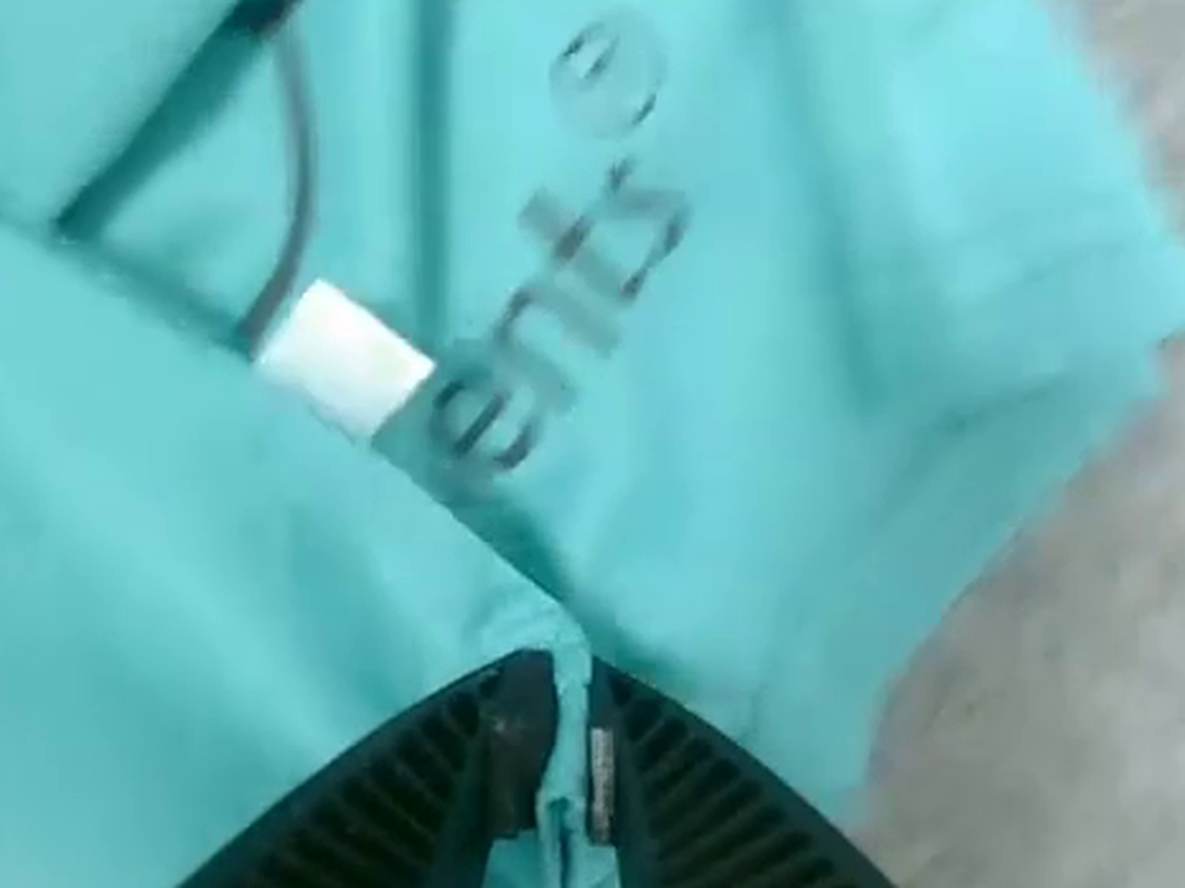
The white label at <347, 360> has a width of 0.6 inches.
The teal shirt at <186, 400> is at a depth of 4.8 inches.
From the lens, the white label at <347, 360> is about 5.0 inches away.
